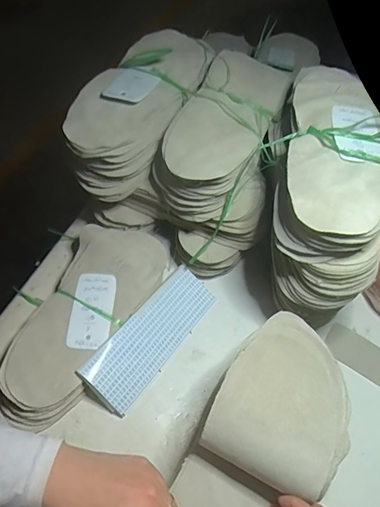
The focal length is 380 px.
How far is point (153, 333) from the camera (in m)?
0.495
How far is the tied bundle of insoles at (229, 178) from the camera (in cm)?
55.0
